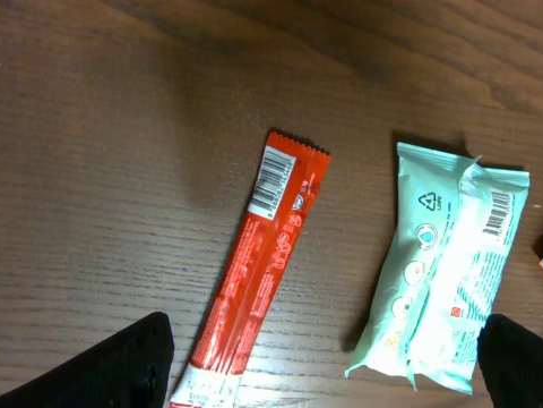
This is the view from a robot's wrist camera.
<question>Tapping the mint packet at (462, 198) on its right edge sends it which way, away from the centre or toward the centre of the image?</question>
<answer>toward the centre</answer>
<question>If a grasp were aimed at the exact centre of this view, on which side of the gripper would the mint packet at (462, 198) be, left or right?</question>
<answer>right</answer>
